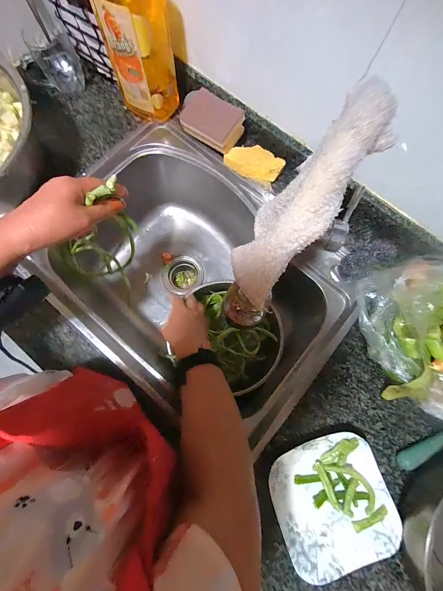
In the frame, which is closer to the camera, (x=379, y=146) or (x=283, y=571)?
(x=379, y=146)

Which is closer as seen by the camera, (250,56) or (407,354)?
(407,354)

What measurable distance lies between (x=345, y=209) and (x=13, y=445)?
48.9 cm

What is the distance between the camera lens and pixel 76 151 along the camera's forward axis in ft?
1.585

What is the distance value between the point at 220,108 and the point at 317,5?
305 mm

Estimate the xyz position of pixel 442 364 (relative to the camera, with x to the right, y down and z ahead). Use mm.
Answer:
(305, 95, 333)

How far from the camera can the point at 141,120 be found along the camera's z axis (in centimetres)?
50.7

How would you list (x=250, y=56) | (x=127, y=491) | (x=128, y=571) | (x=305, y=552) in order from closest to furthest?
1. (x=128, y=571)
2. (x=127, y=491)
3. (x=305, y=552)
4. (x=250, y=56)

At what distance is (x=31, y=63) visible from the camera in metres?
0.447

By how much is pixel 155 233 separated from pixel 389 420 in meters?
0.638

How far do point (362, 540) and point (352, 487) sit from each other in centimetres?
6.2

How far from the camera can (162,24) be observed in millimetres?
384

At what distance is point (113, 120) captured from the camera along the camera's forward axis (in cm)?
50.6

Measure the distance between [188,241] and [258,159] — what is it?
0.278 meters

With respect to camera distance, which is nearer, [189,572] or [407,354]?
[189,572]

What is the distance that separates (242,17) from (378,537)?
2.927 ft

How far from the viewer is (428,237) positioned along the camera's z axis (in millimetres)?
411

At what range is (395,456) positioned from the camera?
1.227ft

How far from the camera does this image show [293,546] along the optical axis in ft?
1.064

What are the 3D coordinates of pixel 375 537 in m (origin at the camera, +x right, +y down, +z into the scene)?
(0.210, 0.331, 0.330)

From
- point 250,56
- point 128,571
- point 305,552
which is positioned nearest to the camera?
point 128,571

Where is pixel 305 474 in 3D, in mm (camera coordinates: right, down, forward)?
(124, 265, 357)

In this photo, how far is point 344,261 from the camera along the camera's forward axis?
441 mm
